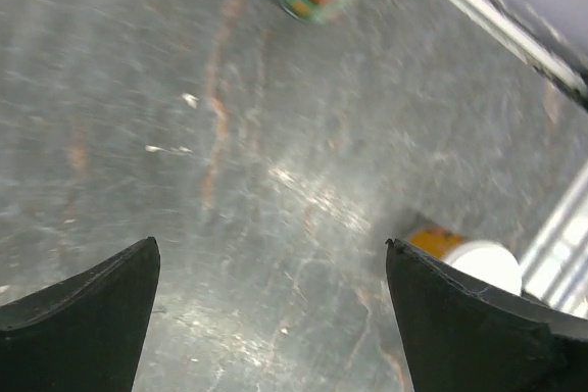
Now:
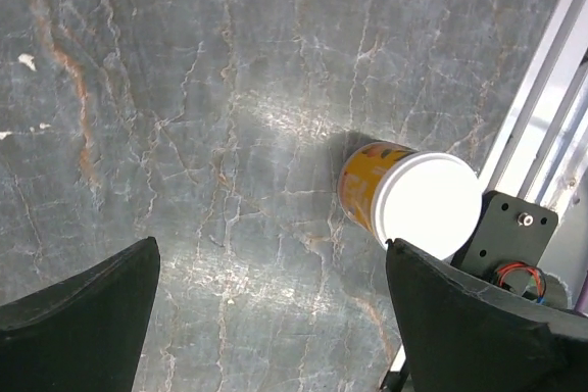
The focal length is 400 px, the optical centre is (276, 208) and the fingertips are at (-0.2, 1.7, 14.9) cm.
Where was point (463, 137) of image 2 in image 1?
[505, 239]
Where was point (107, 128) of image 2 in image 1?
[232, 163]
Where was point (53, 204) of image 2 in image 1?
[169, 211]
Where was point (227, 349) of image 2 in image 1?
[268, 373]
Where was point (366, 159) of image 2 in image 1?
[430, 236]
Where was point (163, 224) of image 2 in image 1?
[250, 250]
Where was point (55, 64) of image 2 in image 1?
[210, 107]
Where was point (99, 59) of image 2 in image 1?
[243, 111]
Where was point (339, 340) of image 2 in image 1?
[365, 391]
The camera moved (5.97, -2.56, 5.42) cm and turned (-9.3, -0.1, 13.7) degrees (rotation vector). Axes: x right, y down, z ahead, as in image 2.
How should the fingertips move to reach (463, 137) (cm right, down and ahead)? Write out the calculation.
In image 1: (505, 239)
Lens distortion: small
With the camera's turn undone = (505, 239) rotated by (9.3, 0.1, -13.7) degrees = (502, 119)
Shift in x = 502 - 463 = 39 px
Pixels from centre = 502 - 276 = 226 px
Depth = (focal length × move right - pixels from centre × move ahead) / shift = (400 × 5.97 - 226 × 5.42) / 39 = (2388 - 1224.92) / 39 = 1163.08 / 39 = 29.8 cm
Right of the camera ≈ 14.1 cm
Down from the camera ≈ -5.4 cm
Offset = (right, down, depth) - fingertips = (14.1, -5.4, 29.8) - (-0.2, 1.7, 14.9) = (14.3, -7.1, 14.9) cm
Between the fingers? no
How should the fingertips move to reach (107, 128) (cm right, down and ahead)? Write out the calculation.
In image 1: (232, 163)
Lens distortion: small
With the camera's turn undone = (232, 163) rotated by (9.3, 0.1, -13.7) degrees = (214, 108)
Shift in x = 214 - 107 = 107 px
Pixels from centre = 214 - 276 = -62 px
Depth = (focal length × move right - pixels from centre × move ahead) / shift = (400 × 5.97 - (-62) × 5.42) / 107 = (2388 - (-336.04)) / 107 = 2724.04 / 107 = 25.5 cm
Right of the camera = (x - centre x) × depth / focal length = (107 - 276) × 25.5 / 400 = -10.8 cm
Down from the camera = (y - centre y) × depth / focal length = (128 - 208) × 25.5 / 400 = -5.1 cm
Offset = (right, down, depth) - fingertips = (-10.8, -5.1, 25.5) - (-0.2, 1.7, 14.9) = (-10.6, -6.8, 10.6) cm
Between the fingers? no
